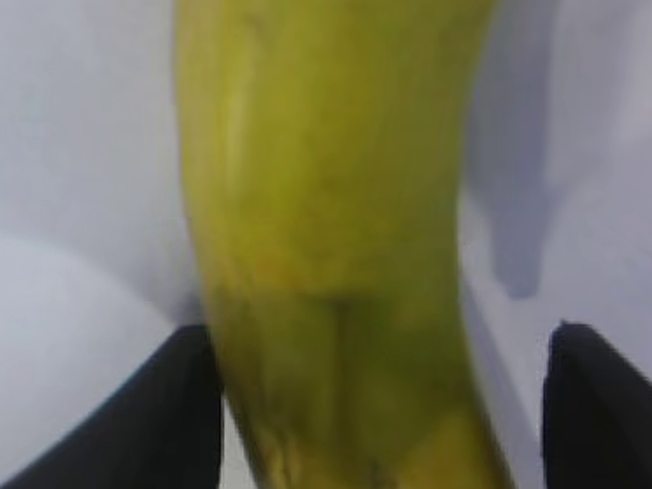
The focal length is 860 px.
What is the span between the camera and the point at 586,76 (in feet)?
0.412

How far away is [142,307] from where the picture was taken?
13.7 cm

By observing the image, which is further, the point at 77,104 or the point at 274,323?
the point at 77,104

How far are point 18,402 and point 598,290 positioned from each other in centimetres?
9.5

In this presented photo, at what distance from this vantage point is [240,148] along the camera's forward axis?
9.1 cm

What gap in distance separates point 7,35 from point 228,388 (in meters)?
0.056

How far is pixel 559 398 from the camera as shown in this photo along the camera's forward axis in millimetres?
111

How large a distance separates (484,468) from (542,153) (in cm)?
4.8

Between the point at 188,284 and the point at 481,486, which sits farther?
the point at 188,284

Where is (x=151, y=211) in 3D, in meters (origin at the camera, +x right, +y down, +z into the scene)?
(-0.026, -0.005, 0.130)

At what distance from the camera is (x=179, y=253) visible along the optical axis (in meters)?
0.134

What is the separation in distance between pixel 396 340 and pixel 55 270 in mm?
60

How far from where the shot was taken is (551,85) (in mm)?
126

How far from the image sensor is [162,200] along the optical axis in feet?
0.425

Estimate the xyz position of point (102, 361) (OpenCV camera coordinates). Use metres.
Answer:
(-0.035, 0.018, 0.140)

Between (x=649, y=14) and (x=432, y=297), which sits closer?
(x=432, y=297)

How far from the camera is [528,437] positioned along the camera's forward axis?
15.2 centimetres

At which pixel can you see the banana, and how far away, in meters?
(335,155), 0.090 meters
